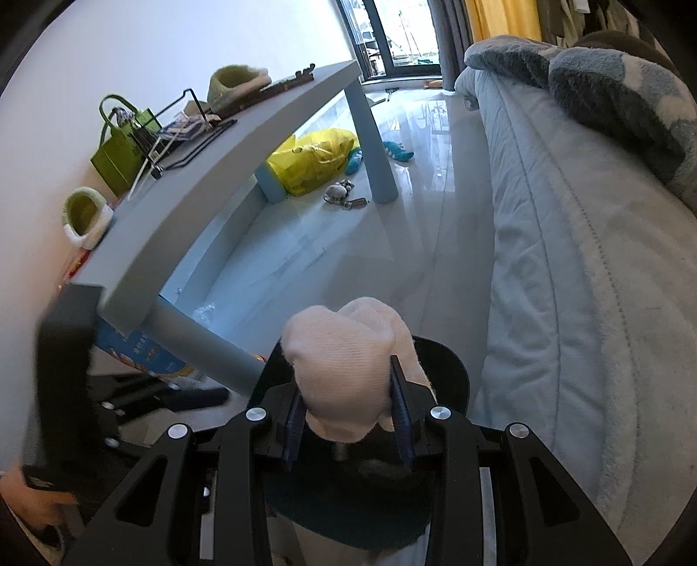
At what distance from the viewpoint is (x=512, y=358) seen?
176 millimetres

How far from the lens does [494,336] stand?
25.4cm

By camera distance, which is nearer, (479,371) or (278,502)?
(278,502)

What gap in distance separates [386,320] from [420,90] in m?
1.964

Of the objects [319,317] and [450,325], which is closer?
[319,317]

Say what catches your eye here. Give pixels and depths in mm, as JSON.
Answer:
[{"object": "white sock", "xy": [343, 365], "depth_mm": 91}]

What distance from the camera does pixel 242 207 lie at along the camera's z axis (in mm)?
920

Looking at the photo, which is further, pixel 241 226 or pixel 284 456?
pixel 241 226

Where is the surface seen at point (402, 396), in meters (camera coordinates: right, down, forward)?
(0.019, 0.036, 0.087)

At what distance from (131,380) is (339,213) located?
78.2 cm

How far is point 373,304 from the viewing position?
5.26 inches

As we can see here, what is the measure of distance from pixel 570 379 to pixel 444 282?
1.708ft

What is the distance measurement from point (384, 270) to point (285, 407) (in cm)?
61.0

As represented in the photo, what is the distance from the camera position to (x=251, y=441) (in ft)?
0.214

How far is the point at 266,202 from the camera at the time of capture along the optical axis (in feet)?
3.359

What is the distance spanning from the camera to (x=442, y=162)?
864 mm

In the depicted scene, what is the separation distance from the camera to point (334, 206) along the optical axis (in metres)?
0.879

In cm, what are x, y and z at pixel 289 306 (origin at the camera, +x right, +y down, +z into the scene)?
(-15.4, 3.5, 70.0)
